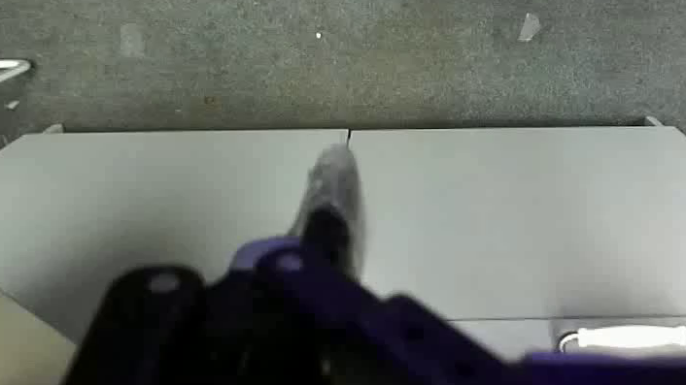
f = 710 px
| farthest of pixel (680,201) and pixel (500,266) | Pixel (680,201) |
| greater camera distance (pixel (137,300), pixel (181,261)) | Pixel (181,261) |
| pixel (627,32) distance from lens | 147.7 centimeters |
| camera depth of pixel (31,6) | 151.0 centimeters |
| pixel (75,284) z-depth | 88.7 centimeters |
